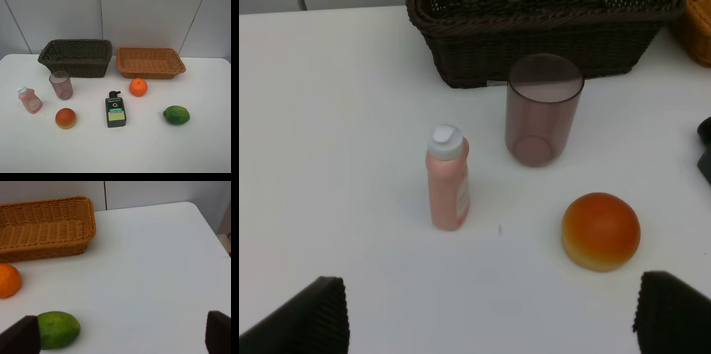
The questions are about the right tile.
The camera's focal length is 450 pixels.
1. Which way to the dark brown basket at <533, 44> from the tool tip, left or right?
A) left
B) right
B)
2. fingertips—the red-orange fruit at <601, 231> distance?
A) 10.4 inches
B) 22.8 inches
A)
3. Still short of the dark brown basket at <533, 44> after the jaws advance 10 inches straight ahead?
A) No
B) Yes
B)
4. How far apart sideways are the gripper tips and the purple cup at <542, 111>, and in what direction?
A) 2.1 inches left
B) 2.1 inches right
B)
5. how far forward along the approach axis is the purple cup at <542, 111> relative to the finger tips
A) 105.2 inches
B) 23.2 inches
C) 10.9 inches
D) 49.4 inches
C)
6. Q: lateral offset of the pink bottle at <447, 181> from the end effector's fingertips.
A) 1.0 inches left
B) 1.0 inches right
A)
